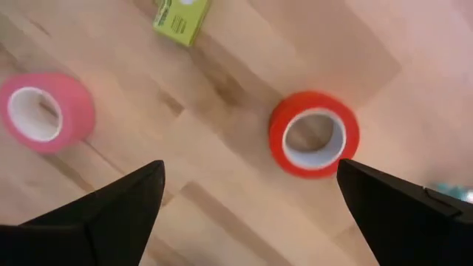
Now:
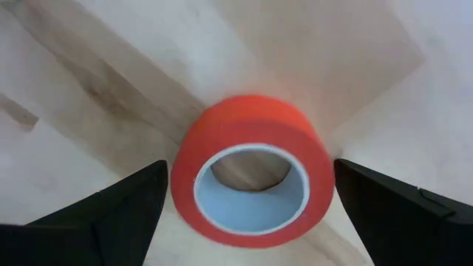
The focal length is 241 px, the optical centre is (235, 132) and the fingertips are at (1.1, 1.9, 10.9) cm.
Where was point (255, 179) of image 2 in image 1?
[309, 143]
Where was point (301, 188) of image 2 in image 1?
[341, 137]
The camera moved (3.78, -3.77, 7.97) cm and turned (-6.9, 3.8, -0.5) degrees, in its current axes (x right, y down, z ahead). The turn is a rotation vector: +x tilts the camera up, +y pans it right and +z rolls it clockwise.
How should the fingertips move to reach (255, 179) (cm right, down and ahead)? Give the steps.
Same point in image 1: (309, 143)
Lens distortion: small
With the camera's turn undone = (309, 143) rotated by (6.9, -3.8, 0.5) degrees = (292, 115)
Shift in y = 115 − 179 = -64 px
Pixels from centre = 115 − 132 = -17 px
Depth = (focal length × move down − pixels from centre × move ahead) ÷ shift = (241 × (-3.77) − (-17) × 7.97) ÷ (-64) = (-908.57 − (-135.49)) ÷ (-64) = -773.08 ÷ (-64) = 12.1 cm
Right of the camera = (x − centre x) × depth ÷ focal length = (255 − 235) × 12.1 ÷ 241 = 1.0 cm
Down from the camera = (y − centre y) × depth ÷ focal length = (179 − 132) × 12.1 ÷ 241 = 2.4 cm
Offset = (right, down, depth) − fingertips = (1.0, 2.4, 12.1) − (1.1, 1.9, 10.9) = (-0.1, 0.5, 1.2) cm
If I closed now, would that point be between the fingertips? maybe
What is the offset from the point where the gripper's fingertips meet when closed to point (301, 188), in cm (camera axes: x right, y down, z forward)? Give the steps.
Same point in image 1: (341, 137)
Lens distortion: small
With the camera's turn undone = (341, 137) rotated by (6.9, -3.8, 0.5) degrees = (323, 109)
Shift in y = 109 − 188 = -79 px
Pixels from centre = 109 − 132 = -23 px
Depth = (focal length × move down − pixels from centre × move ahead) ÷ shift = (241 × (-3.77) − (-23) × 7.97) ÷ (-79) = (-908.57 − (-183.31)) ÷ (-79) = -725.26 ÷ (-79) = 9.2 cm
Right of the camera = (x − centre x) × depth ÷ focal length = (301 − 235) × 9.2 ÷ 241 = 2.5 cm
Down from the camera = (y − centre y) × depth ÷ focal length = (188 − 132) × 9.2 ÷ 241 = 2.1 cm
Offset = (right, down, depth) − fingertips = (2.5, 2.1, 9.2) − (1.1, 1.9, 10.9) = (1.4, 0.2, -1.7) cm
If I closed now, would that point be between the fingertips? yes
